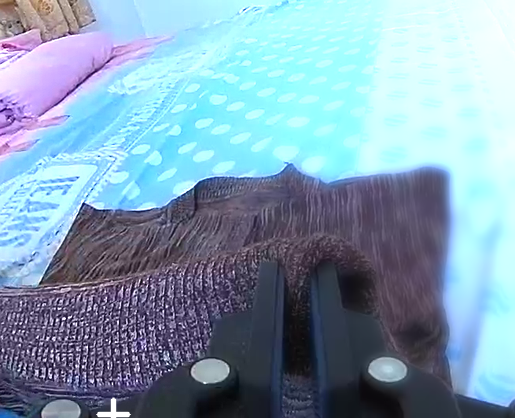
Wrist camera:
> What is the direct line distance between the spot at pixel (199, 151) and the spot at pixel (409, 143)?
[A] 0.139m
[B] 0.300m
[B]
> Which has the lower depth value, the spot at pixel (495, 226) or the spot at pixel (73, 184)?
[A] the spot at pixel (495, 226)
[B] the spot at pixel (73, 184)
[A]
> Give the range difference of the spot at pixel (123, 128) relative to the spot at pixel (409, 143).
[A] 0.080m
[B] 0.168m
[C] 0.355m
[C]
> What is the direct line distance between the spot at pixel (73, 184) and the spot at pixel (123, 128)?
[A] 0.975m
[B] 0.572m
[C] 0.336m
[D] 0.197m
[D]
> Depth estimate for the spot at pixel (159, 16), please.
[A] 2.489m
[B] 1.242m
[A]
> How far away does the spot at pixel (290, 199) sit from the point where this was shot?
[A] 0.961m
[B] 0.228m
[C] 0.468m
[C]
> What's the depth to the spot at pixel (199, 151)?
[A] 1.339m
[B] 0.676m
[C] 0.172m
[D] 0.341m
[B]
